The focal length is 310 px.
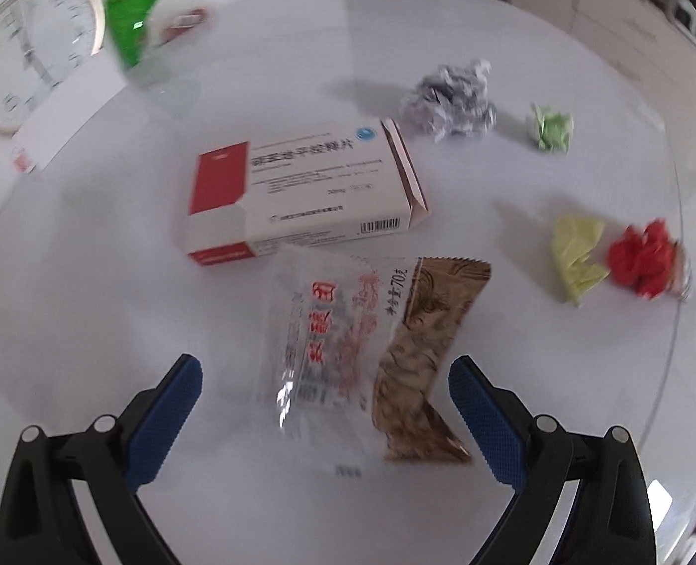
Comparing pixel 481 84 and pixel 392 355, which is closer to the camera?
pixel 392 355

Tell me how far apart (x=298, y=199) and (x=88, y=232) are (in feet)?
0.663

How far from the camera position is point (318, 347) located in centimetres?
11.5

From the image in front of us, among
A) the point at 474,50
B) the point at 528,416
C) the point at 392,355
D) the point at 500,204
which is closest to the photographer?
the point at 528,416

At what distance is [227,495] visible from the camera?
0.383ft

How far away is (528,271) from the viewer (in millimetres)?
149

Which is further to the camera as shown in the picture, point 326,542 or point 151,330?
point 151,330

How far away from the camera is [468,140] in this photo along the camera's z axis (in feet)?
0.614

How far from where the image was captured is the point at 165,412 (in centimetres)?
7.6

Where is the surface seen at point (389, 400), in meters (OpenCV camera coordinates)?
(0.015, 0.040, 0.099)

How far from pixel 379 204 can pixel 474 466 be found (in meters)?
0.135

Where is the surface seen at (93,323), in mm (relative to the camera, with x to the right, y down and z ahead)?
(-177, 30, 159)

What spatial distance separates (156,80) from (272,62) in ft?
0.615

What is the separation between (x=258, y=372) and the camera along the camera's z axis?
0.141 meters

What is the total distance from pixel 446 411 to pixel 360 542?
0.250 feet

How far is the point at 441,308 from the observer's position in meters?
0.103

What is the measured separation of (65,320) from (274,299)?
0.603 feet

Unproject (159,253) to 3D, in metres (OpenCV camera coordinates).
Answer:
(-0.123, -0.019, 0.174)

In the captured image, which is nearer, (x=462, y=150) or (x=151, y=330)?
(x=151, y=330)

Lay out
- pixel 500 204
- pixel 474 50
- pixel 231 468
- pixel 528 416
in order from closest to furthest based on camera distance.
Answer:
pixel 528 416, pixel 231 468, pixel 500 204, pixel 474 50

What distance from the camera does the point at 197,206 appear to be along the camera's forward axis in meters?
0.158

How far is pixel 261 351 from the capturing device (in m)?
0.145

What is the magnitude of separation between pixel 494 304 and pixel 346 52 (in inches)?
10.85
